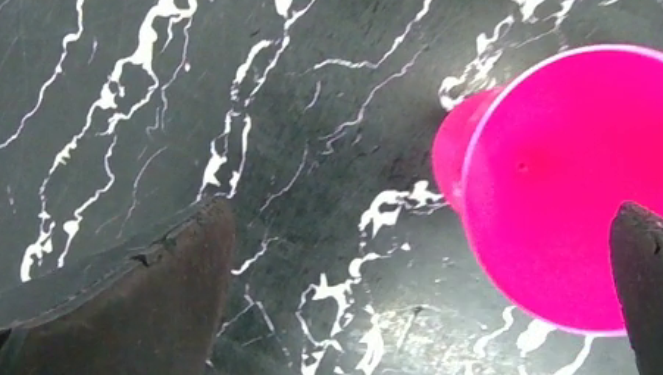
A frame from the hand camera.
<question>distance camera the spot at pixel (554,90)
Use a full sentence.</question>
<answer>The spot at pixel (554,90) appears at a camera distance of 21 centimetres.</answer>
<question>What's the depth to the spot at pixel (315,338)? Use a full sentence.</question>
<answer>The z-distance from the camera to the spot at pixel (315,338) is 35 centimetres.</answer>
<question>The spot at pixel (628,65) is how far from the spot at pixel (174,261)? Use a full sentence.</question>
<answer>The vector from the spot at pixel (174,261) to the spot at pixel (628,65) has a length of 14 centimetres.</answer>
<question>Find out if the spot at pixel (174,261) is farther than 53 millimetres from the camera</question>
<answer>yes</answer>
